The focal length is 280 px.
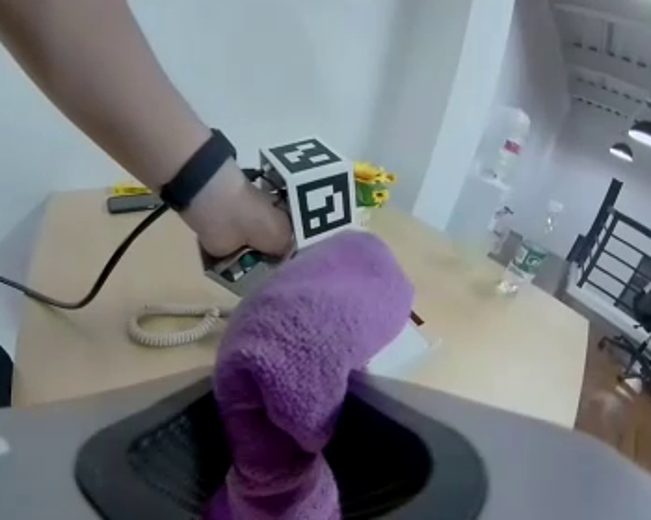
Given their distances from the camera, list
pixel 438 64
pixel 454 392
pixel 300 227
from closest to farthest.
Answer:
1. pixel 300 227
2. pixel 454 392
3. pixel 438 64

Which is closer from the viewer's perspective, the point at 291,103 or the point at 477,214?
the point at 291,103

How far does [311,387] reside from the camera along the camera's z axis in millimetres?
83

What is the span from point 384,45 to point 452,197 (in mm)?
936

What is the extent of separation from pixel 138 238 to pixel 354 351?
0.52m

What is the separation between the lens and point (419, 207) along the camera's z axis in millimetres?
1324

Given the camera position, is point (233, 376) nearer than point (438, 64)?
Yes

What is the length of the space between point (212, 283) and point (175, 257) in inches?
3.92

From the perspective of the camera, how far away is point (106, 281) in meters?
0.35

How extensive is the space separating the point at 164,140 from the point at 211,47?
663mm

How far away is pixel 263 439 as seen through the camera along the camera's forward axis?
0.287 feet

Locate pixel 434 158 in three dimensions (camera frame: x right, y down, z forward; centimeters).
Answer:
(49.5, -44.4, 118.8)

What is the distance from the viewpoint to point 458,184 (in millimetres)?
1547

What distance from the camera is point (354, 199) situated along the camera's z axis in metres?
0.24

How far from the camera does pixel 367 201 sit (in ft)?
2.13

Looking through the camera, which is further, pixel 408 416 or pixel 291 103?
pixel 291 103

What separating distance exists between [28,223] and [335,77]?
1.10m

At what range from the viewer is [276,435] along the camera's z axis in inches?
3.46

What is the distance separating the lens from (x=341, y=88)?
3.159 ft

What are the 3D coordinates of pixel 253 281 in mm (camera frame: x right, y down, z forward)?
(-69, 21, 265)

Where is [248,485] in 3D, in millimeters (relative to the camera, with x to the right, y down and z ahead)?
(-28, 90, 94)

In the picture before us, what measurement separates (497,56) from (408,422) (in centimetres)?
177.8

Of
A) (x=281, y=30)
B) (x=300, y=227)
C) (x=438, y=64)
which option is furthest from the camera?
(x=438, y=64)
